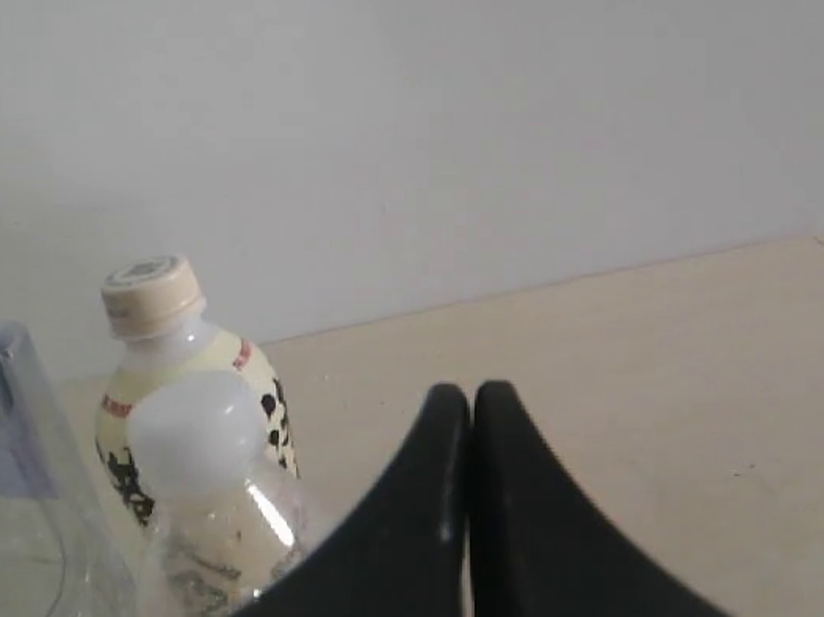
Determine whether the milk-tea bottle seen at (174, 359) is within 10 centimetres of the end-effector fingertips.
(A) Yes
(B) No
(B)
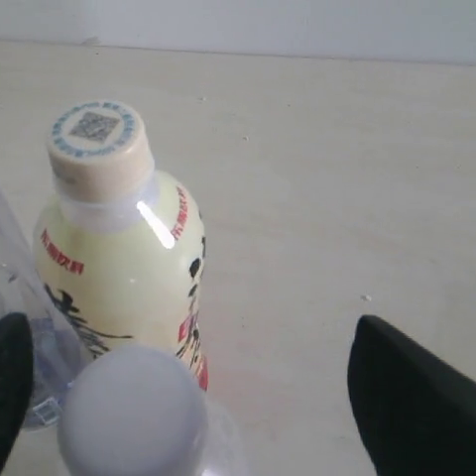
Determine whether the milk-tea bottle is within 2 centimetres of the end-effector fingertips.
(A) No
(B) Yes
(A)
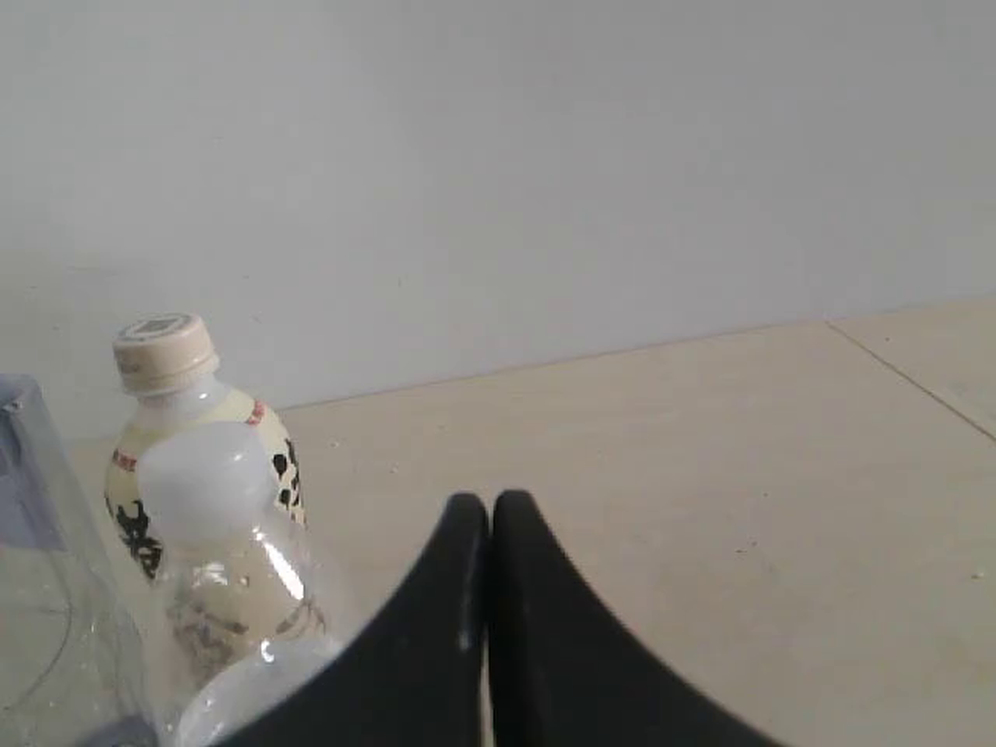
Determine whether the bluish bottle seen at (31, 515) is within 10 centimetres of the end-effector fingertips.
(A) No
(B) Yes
(A)
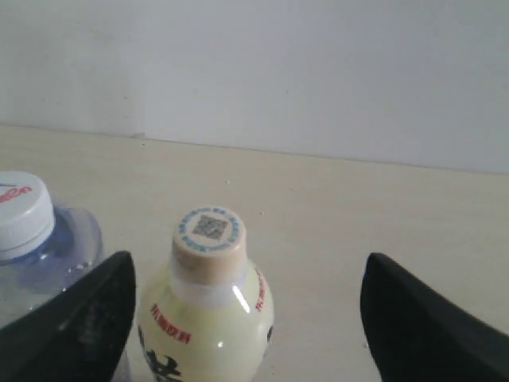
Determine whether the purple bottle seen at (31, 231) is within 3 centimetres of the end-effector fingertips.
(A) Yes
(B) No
(B)
